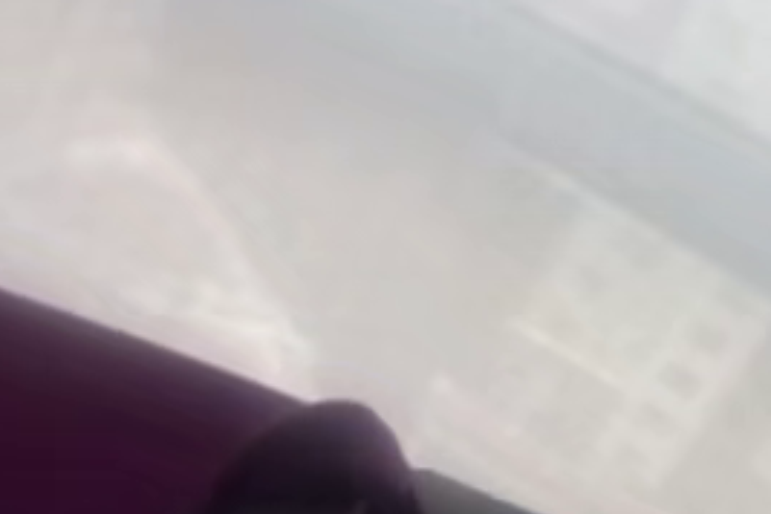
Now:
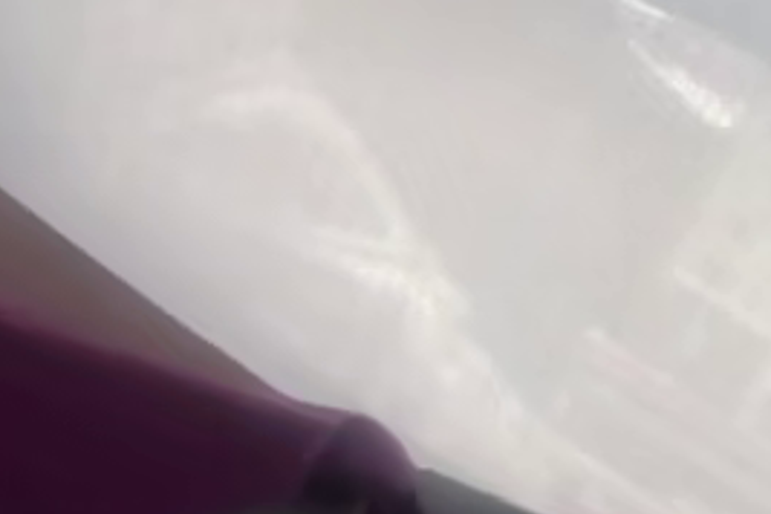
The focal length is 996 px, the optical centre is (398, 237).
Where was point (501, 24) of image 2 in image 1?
[349, 83]
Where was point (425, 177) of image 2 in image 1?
[279, 232]
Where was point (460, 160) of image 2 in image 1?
[312, 215]
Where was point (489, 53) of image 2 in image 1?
[338, 111]
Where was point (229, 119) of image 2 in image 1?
[94, 172]
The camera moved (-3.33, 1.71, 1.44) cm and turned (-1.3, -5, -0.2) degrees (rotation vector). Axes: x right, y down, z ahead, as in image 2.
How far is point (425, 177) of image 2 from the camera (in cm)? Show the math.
Same point in image 1: (279, 232)
Lens distortion: small
Corrected for the turn = (279, 232) rotated by (1.3, 5, 0.2) degrees = (367, 209)
Parallax in x = 367 - 425 = -58 px
Pixels from centre = 367 - 398 = -31 px
Depth = (focal length * move right - pixels from centre * move ahead) / parallax = (996 * (-3.33) - (-31) * 1.44) / (-58) = (-3316.68 - (-44.64)) / (-58) = -3272.04 / (-58) = 56.4 cm
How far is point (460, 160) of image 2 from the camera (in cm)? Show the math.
Same point in image 1: (312, 215)
Lens distortion: small
Corrected for the turn = (312, 215) rotated by (1.3, 5, 0.2) degrees = (399, 192)
Parallax in x = 399 - 460 = -61 px
Pixels from centre = 399 - 398 = 1 px
Depth = (focal length * move right - pixels from centre * move ahead) / parallax = (996 * (-3.33) - 1 * 1.44) / (-61) = (-3316.68 - 1.44) / (-61) = -3318.12 / (-61) = 54.4 cm
